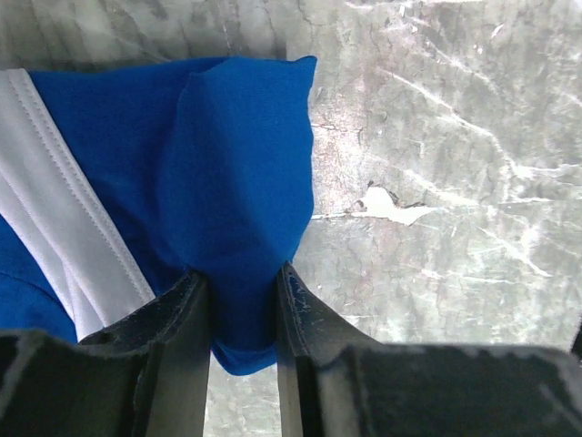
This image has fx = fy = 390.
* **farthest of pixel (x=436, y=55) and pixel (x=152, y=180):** Pixel (x=436, y=55).
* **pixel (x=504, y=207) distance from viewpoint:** 0.182 metres.
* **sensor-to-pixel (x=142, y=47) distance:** 0.124 metres.
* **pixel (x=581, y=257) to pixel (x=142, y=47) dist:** 0.222 metres.
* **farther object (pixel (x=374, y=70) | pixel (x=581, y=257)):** Pixel (x=581, y=257).
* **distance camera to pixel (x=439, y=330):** 0.202 metres.
